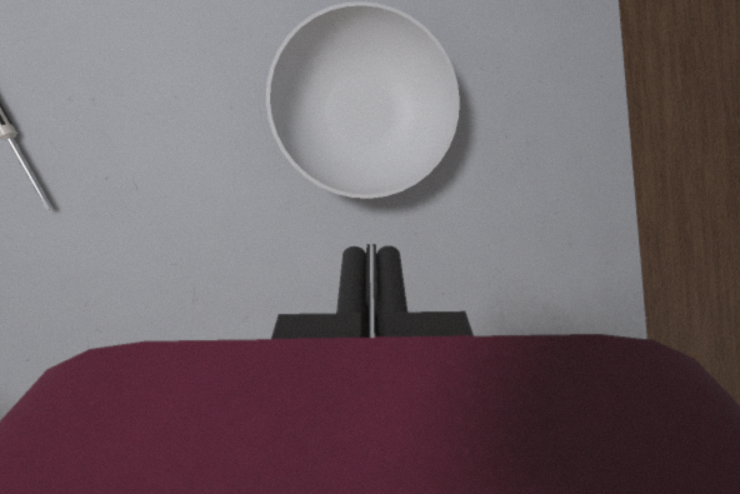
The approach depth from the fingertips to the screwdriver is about 22 centimeters.
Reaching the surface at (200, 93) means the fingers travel 15 centimeters to the left, 1 centimeter up and 27 centimeters forward.
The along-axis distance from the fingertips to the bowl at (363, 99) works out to 28 centimeters.
